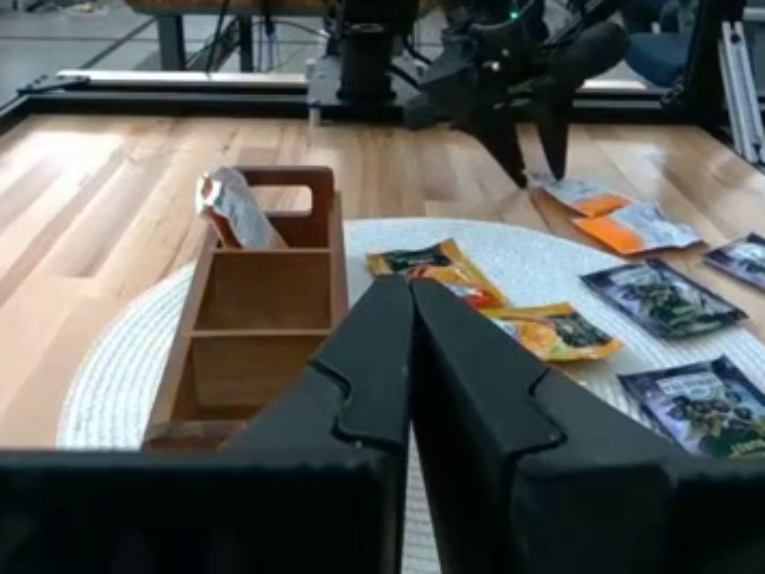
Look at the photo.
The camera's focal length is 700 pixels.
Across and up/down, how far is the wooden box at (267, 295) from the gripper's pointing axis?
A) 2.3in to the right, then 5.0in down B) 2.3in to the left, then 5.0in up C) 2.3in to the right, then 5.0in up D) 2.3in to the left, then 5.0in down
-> D
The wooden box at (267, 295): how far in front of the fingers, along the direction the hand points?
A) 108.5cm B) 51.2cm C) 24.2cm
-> C
